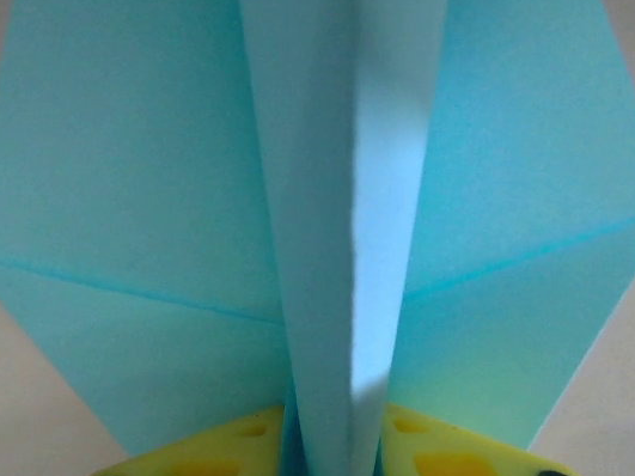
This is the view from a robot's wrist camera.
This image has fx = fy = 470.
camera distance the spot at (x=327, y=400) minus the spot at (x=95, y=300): -0.8 in
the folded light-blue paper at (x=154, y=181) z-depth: 3.3 in
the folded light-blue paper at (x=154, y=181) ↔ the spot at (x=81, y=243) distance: 0.7 in
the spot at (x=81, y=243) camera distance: 3.3 in
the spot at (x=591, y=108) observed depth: 3.5 in
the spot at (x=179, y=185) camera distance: 3.4 in
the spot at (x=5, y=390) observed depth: 3.5 in
